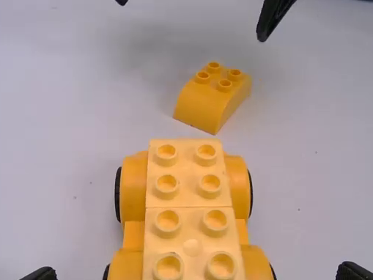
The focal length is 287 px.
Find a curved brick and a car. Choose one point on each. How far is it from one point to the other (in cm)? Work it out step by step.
Curved brick: at (213, 98), depth ≈ 18.0 cm
Car: at (188, 244), depth ≈ 9.4 cm
Difference in the image plane ≈ 7.3 cm
Depth difference = 18.0 − 9.4 = 8.6 cm
Distance = √(difference in the image plane² + depth difference²) = √(7.3² + 8.6²) = 11.3 cm
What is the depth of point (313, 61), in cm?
26.4
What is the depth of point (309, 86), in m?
0.237
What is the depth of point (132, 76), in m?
0.225
